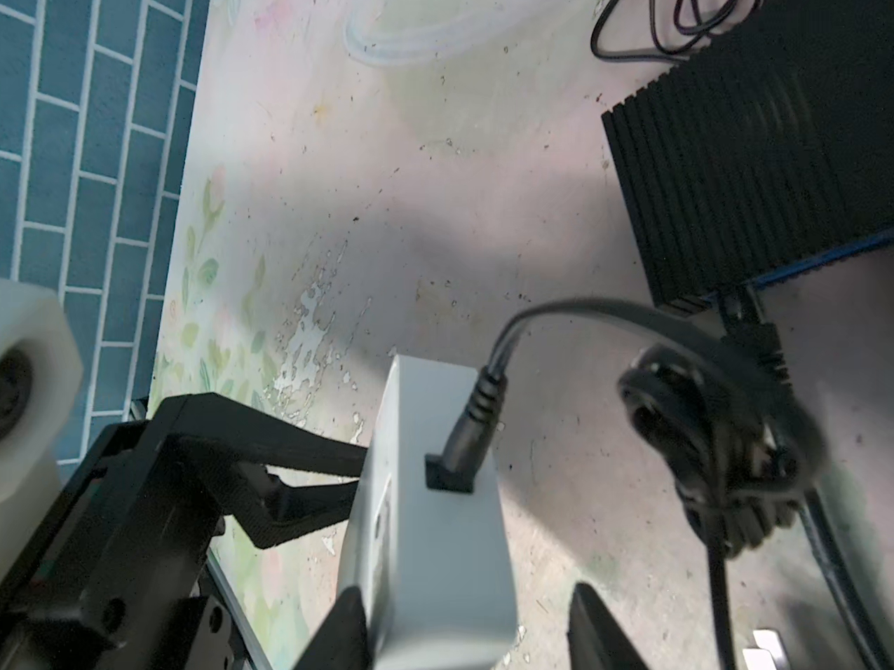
Input: Treating the picture as a map oriented with north at the top, which is further south: the plug at x=465, y=429 or the switch at x=433, y=554?
Output: the switch
Input: If y coordinates were measured upward from the bottom edge of the photo, which of the switch at x=433, y=554 or the plug at x=465, y=429 would have the larger y?
Output: the plug
